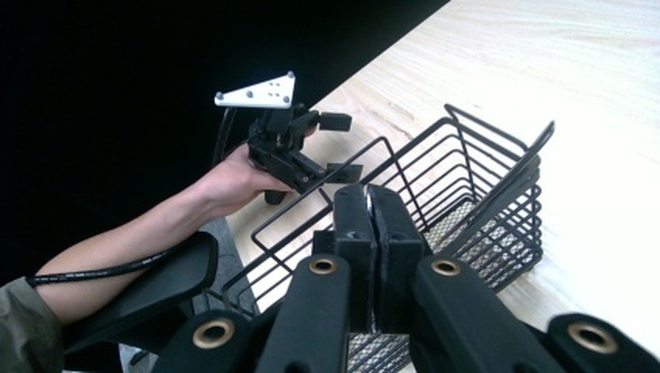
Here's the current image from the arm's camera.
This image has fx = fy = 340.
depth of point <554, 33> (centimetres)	41.4
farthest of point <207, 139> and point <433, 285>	point <207, 139>
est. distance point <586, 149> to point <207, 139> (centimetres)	102.8
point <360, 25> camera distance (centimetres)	110.9
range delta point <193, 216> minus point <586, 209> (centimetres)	10.9
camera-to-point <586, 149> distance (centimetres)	31.0
